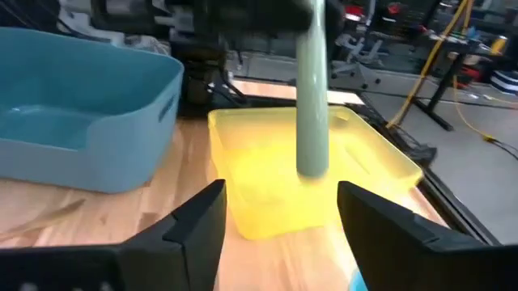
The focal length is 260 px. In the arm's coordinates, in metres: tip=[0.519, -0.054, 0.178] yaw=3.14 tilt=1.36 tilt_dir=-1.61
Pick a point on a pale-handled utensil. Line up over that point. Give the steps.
Pale-handled utensil: at (312, 105)
Going straight down, the gripper lands: below the picture
Gap right in the picture ~ 0.011 m
Gap up in the picture ~ 0.045 m
Picture right, in the arm's axes = (cos(yaw), sin(yaw)) = (cos(3.14), sin(3.14)) = (-1.000, 0.002)
Picture up, in the arm's axes = (-sin(yaw), cos(yaw)) = (-0.002, -1.000)
Move = gap right * picture right + gap up * picture up = 0.011 * (-1.000, 0.002) + 0.045 * (-0.002, -1.000) = (-0.011, -0.045) m
New position = tip + move = (0.519, -0.054) + (-0.011, -0.045) = (0.508, -0.099) m
Distance to move = sqrt((-0.011)**2 + (-0.045)**2) = 0.046 m
Lined up to begin with (within 0.02 m)? 0.046 >= 0.02, so no
